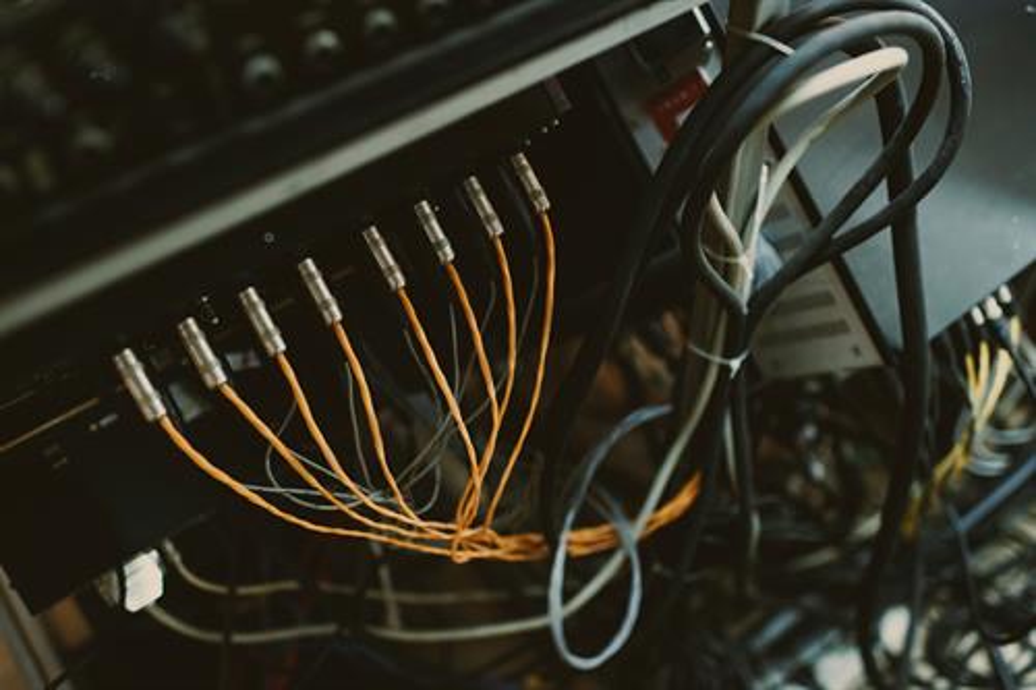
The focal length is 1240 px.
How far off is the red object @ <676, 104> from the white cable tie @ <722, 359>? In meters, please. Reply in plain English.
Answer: The distance of the white cable tie @ <722, 359> from the red object @ <676, 104> is about 0.145m.
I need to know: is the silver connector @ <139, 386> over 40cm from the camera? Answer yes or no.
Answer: yes
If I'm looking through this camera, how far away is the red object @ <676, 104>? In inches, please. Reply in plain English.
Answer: The estimated depth of the red object @ <676, 104> from the camera is 27.3in.
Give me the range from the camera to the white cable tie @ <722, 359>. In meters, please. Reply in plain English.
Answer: The white cable tie @ <722, 359> has a depth from the camera of 0.677m.
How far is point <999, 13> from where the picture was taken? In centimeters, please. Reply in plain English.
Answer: Seen from the camera, point <999, 13> lies at a depth of 71.2cm.
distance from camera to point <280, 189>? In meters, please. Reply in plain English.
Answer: From where the picture was taken, point <280, 189> is about 0.492m away.
